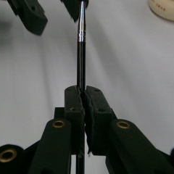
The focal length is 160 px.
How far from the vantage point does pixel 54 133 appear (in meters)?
0.063

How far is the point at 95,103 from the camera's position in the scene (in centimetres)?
8.4

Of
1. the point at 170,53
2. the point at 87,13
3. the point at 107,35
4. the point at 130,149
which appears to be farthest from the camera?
the point at 87,13

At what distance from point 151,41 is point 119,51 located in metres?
0.051

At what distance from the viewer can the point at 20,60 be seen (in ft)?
0.783

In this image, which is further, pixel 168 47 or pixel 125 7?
pixel 125 7

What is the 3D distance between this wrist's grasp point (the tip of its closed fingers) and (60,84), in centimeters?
11.0

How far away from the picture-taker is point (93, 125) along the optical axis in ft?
0.249

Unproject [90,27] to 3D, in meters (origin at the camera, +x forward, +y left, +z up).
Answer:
(0.270, -0.006, 0.100)

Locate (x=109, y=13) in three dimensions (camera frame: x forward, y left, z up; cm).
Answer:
(28.5, -3.9, 13.0)

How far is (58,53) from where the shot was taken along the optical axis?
245mm

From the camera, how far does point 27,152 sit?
58 millimetres

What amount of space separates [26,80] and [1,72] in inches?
1.77

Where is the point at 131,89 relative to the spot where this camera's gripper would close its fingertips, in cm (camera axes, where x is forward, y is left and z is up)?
(10.0, -6.3, 0.3)

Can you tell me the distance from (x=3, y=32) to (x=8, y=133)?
188 mm

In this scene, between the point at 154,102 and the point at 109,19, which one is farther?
the point at 109,19

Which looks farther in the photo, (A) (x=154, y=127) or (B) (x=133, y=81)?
(B) (x=133, y=81)

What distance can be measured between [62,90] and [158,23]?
0.624 ft

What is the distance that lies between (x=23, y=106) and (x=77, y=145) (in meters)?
0.148

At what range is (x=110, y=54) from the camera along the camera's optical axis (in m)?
0.241

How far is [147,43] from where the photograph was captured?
24.9cm

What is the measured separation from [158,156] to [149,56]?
204mm

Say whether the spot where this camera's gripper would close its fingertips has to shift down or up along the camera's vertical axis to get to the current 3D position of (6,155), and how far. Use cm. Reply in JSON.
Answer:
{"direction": "down", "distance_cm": 1.8}

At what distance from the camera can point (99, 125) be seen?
0.249ft

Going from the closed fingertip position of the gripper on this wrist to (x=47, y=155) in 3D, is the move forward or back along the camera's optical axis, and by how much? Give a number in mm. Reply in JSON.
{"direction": "back", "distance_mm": 61}

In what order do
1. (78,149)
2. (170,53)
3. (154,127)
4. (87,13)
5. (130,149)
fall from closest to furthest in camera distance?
1. (130,149)
2. (78,149)
3. (154,127)
4. (170,53)
5. (87,13)

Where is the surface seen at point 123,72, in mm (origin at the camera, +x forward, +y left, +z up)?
(225, -49, 20)
